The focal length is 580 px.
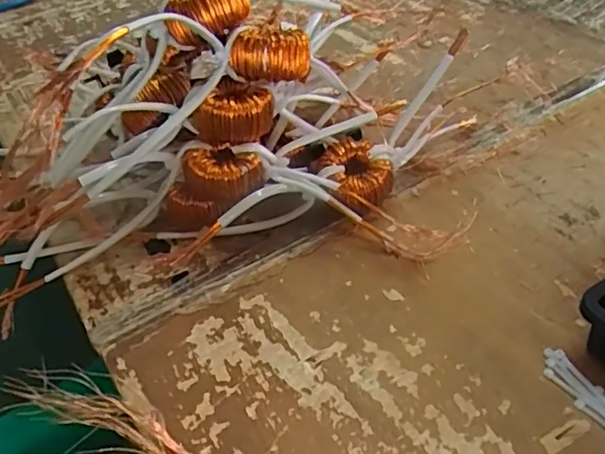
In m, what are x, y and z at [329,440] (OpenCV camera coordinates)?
(0.021, 0.164, 0.442)

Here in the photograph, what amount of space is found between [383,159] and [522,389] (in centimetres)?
26.3

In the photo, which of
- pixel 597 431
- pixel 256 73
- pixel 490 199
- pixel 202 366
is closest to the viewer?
pixel 597 431

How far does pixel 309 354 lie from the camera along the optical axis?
50.1 centimetres

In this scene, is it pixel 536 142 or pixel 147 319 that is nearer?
pixel 147 319

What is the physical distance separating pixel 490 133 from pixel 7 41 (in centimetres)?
88.3

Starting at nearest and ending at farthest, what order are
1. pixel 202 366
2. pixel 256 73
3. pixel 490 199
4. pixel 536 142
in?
1. pixel 202 366
2. pixel 256 73
3. pixel 490 199
4. pixel 536 142

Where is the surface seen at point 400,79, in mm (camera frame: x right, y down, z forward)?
(122, -182, 713)

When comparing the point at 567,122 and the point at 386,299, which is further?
the point at 567,122

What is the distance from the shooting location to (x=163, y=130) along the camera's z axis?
0.530 m

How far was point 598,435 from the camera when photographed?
42.7 cm

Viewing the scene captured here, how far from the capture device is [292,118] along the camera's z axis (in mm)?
614

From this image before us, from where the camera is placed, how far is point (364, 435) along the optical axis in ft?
1.453

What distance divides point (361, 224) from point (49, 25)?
0.842 m

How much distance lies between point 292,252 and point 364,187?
9.9 cm

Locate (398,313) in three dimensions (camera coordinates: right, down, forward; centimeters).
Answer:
(8.8, 7.8, 52.4)

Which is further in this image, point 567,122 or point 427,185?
point 567,122

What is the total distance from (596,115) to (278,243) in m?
0.444

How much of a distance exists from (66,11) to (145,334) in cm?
85.6

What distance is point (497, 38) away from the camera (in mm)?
891

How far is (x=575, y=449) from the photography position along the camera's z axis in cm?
42.2

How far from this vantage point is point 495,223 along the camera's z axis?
0.590 m

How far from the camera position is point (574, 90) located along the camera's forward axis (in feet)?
2.492
